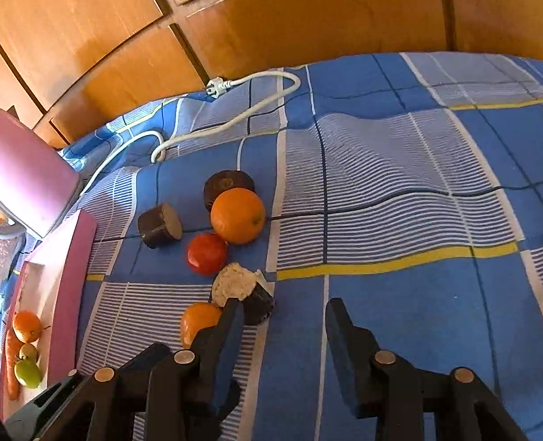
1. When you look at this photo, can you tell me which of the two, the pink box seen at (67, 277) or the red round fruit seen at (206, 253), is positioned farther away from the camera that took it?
the pink box
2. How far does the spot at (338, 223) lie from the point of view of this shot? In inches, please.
6.9 in
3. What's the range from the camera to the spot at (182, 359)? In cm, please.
7.3 cm
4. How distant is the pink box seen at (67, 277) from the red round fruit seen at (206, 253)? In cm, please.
16.3 cm
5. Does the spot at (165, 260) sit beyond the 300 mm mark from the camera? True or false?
false
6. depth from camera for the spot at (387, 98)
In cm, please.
23.8 cm
